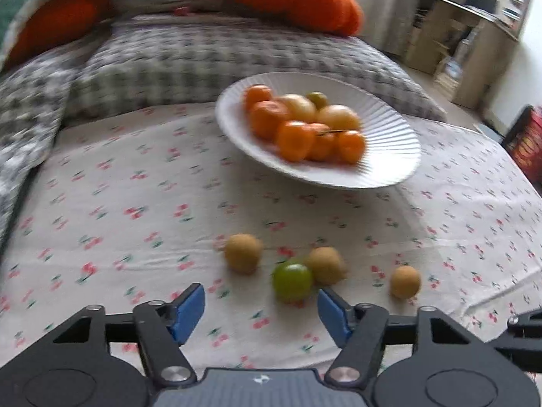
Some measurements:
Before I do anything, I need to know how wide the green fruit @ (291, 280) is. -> 0.026 m.
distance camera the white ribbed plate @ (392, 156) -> 0.262 m.
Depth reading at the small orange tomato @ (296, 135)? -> 0.235 m.
